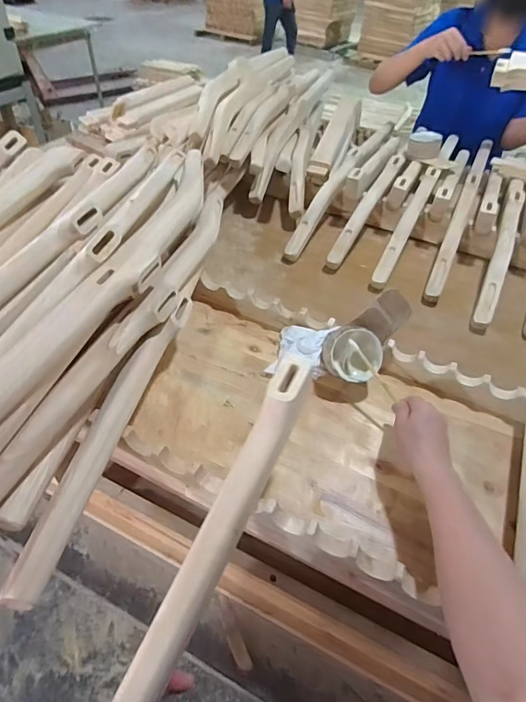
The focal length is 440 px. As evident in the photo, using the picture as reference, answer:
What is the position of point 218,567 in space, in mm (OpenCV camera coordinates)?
(-40, 191, 387)

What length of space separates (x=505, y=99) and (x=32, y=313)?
134.3 centimetres

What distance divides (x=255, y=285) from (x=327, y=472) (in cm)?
43.5

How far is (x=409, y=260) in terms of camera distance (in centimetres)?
99.3

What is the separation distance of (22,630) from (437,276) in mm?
1437

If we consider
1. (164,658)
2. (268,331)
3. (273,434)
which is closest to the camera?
(164,658)

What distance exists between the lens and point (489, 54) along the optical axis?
114.6 cm

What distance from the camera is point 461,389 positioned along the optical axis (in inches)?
25.98

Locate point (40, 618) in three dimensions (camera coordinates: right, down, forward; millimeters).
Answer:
(-633, 758, 1236)

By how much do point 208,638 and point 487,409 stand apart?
0.511 metres

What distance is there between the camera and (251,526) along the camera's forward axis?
0.526 meters

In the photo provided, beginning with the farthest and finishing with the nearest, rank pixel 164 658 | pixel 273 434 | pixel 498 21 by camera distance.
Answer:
1. pixel 498 21
2. pixel 273 434
3. pixel 164 658

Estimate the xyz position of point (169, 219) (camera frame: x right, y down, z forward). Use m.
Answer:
(-0.142, -0.200, 0.654)

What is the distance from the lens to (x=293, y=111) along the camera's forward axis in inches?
46.63

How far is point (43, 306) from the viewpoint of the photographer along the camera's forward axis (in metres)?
0.517

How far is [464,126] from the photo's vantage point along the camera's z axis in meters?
1.302

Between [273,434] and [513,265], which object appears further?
[513,265]

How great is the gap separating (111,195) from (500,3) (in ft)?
3.823

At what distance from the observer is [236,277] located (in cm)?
89.2

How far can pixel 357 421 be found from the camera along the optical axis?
63.4 cm

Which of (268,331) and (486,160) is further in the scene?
(486,160)

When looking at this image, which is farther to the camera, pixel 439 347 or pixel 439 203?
pixel 439 203

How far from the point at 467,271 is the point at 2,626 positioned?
154.1 centimetres
